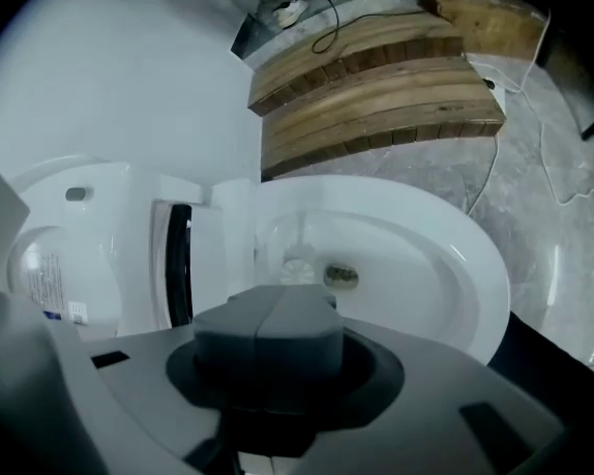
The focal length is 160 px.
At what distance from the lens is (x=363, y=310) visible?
0.339m

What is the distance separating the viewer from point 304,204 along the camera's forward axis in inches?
9.09

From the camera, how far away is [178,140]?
378mm

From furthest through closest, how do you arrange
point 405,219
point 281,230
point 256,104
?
point 256,104 → point 281,230 → point 405,219

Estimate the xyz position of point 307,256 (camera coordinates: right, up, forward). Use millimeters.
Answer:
(27, -47, 389)

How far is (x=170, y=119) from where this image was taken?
0.341 meters

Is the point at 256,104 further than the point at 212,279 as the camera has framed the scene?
Yes

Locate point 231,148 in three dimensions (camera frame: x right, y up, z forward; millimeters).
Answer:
(-266, 367, 560)

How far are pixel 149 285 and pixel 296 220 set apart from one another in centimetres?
27.8

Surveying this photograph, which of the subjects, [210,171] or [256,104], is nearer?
[210,171]

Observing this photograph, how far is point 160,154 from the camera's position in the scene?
1.110 feet

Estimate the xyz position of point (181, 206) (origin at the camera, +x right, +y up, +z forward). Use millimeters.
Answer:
(-193, 52, 222)

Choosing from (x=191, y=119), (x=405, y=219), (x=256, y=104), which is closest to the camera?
(x=405, y=219)

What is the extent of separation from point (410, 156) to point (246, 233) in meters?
0.601

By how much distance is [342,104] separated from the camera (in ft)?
1.615

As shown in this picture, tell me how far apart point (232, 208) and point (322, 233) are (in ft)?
0.635

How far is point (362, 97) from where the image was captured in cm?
44.9

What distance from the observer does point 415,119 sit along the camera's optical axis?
14.38 inches

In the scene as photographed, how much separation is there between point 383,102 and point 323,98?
0.835ft

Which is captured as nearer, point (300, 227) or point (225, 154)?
point (300, 227)

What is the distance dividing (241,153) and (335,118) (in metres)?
0.412

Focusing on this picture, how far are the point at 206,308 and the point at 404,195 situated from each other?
32.6 cm

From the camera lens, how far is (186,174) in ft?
1.370
